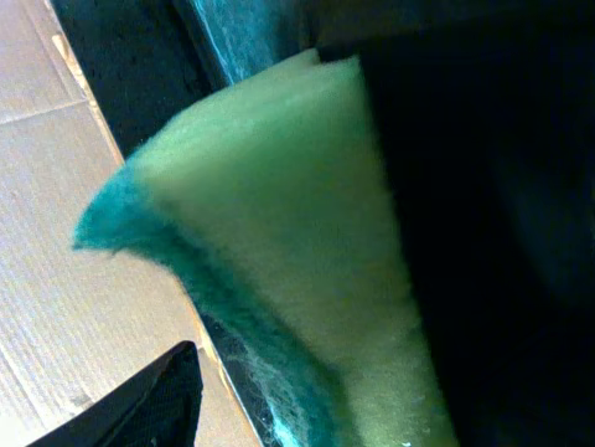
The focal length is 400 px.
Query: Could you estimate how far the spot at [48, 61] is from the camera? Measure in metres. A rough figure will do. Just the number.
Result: 0.56
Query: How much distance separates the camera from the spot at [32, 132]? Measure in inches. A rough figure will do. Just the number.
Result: 22
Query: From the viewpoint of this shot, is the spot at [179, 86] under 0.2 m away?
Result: yep
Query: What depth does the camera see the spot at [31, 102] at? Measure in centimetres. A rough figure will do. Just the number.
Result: 55
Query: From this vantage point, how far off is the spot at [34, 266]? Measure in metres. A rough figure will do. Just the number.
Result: 0.56
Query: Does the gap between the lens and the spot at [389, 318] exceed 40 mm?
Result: yep
